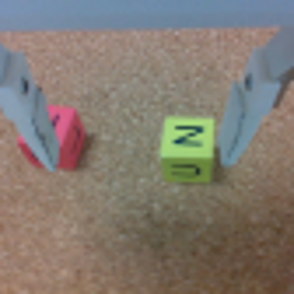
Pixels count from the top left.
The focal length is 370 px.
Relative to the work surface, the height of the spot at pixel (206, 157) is 3.3 centimetres.
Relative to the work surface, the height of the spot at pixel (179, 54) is 0.0 centimetres.
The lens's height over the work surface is 24.1 centimetres.
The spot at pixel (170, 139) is 3.4 centimetres above the work surface.
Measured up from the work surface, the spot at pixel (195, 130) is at 3.4 centimetres.
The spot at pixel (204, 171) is 1.7 centimetres above the work surface.
